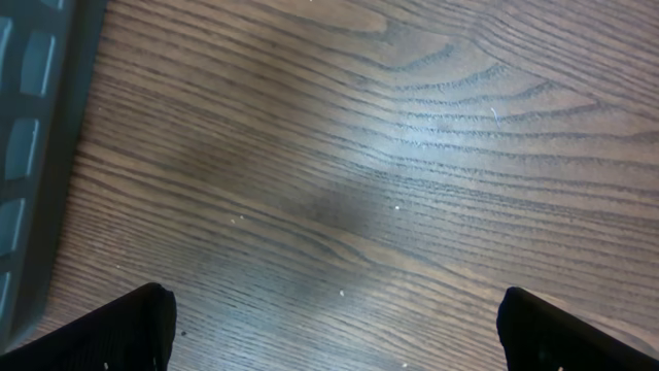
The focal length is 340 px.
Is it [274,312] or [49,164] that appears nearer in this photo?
[49,164]

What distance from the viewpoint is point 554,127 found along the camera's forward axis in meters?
0.194

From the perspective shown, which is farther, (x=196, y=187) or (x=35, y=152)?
(x=196, y=187)

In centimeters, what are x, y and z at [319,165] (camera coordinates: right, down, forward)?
(-0.6, -1.2, 19.6)

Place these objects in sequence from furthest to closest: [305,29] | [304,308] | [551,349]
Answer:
[304,308] → [305,29] → [551,349]

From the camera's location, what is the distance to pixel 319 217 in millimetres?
200

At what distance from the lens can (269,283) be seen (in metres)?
0.206

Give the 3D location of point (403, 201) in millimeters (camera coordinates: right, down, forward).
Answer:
(43, 9, 200)

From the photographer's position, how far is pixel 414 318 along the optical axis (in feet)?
0.691

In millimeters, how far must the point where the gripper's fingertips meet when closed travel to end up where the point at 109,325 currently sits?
53

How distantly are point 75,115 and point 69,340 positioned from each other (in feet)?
0.535

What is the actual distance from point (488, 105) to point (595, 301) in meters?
0.144

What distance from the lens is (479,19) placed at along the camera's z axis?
18.5 cm

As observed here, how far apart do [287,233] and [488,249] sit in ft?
0.404

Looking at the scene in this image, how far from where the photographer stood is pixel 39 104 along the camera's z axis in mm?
143

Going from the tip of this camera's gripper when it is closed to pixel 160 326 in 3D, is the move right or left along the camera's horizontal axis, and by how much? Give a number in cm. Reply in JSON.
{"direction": "left", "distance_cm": 4.6}

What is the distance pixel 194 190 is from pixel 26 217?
7.6 centimetres

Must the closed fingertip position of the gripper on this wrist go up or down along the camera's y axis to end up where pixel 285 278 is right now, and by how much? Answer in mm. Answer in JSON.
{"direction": "down", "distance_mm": 23}

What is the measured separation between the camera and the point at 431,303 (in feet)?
0.686

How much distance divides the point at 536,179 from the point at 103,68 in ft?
0.851

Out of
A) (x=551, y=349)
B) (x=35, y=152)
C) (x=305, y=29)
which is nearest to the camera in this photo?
(x=551, y=349)

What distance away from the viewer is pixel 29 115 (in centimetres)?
13.9

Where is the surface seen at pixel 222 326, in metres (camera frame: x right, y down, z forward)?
(-0.068, 0.088, 0.210)

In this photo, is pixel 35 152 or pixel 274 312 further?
pixel 274 312

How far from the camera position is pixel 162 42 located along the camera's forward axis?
185mm

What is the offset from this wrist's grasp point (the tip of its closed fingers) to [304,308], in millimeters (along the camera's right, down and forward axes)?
(-16, 43, 114)

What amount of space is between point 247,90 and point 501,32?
0.482 feet
